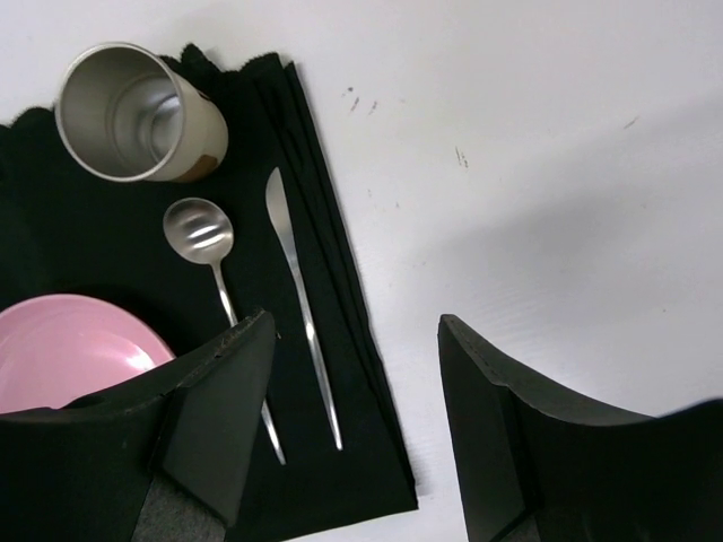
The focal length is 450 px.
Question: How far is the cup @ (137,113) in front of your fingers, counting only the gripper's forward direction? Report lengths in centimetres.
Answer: 20.2

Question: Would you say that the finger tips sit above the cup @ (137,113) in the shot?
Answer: no

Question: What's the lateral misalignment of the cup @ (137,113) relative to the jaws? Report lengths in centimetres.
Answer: left: 16.2

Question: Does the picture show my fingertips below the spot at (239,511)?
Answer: no

